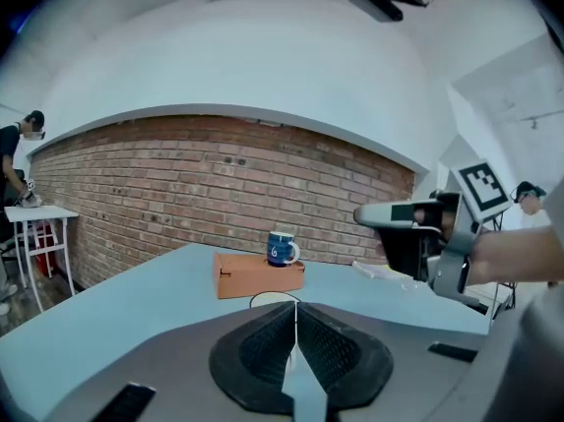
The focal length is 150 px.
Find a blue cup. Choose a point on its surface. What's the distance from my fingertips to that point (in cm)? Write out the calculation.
Where the fingertips would meet: pixel (302, 300), depth ≈ 11.0 cm
Blue cup: pixel (281, 246), depth ≈ 38.9 cm
Ahead = object depth − fingertip depth = 38.9 − 11.0 = 27.9 cm
Right of the fingertips ≈ -3.7 cm
Down from the fingertips ≈ -1.7 cm
Total distance = √(ahead² + right² + down²) = √(27.9² + (-3.7)² + (-1.7)²) = 28.2 cm
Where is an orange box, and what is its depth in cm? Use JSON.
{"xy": [238, 273], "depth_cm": 32.2}
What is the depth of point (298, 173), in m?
0.715
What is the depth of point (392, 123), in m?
0.605
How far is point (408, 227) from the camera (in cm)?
14.2
